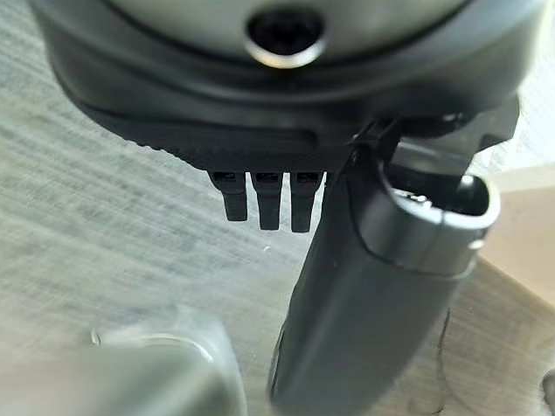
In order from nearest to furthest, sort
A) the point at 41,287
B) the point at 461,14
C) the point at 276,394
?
the point at 461,14, the point at 276,394, the point at 41,287

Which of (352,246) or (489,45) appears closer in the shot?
(489,45)

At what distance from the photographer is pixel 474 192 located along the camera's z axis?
0.06 m

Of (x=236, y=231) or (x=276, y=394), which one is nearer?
(x=276, y=394)

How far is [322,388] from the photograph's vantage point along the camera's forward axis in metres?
0.09

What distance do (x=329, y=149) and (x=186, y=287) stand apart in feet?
1.83

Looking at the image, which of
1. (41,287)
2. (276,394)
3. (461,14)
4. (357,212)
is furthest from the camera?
(41,287)

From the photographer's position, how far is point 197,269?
0.56 m

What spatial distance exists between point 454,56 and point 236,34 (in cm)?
3.4

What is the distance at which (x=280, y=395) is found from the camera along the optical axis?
0.316 ft

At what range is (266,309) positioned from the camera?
59.6cm

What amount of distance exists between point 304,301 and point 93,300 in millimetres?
597

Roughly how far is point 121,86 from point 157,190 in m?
0.53

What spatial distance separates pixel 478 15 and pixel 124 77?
5.5 centimetres

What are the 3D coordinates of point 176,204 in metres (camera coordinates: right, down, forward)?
(-0.203, -0.007, 0.543)

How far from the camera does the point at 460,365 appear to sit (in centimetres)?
89.4

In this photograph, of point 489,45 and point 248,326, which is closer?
point 489,45

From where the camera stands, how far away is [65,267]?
0.52m

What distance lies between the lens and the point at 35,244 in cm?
50.8

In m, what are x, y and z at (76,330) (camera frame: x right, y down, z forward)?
(-0.382, 0.234, 0.513)

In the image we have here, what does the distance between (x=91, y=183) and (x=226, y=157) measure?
54.3 cm

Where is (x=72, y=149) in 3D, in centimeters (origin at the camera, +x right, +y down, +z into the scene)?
(-37.0, -10.6, 50.4)

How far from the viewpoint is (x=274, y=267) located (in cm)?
59.6
